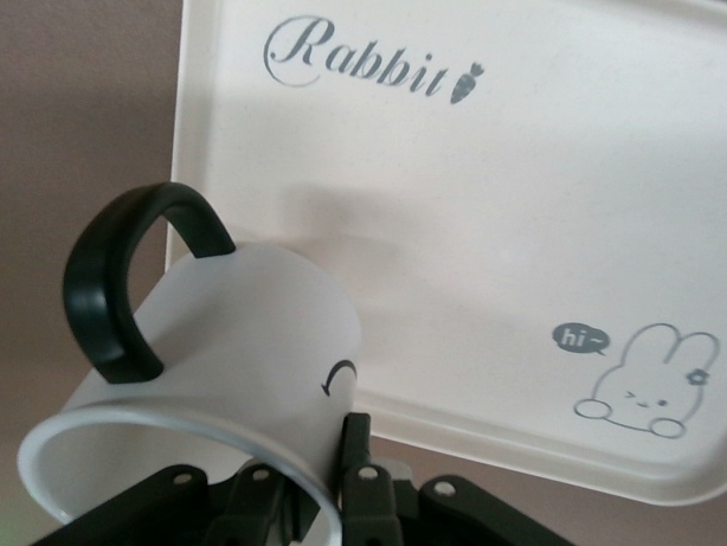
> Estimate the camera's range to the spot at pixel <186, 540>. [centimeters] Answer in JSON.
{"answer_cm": 10}
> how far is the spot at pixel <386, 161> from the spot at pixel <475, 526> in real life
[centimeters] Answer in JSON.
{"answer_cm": 14}
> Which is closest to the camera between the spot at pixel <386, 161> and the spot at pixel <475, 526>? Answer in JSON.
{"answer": "spot at pixel <475, 526>"}
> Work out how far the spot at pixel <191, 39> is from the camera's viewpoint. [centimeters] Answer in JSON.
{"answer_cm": 18}
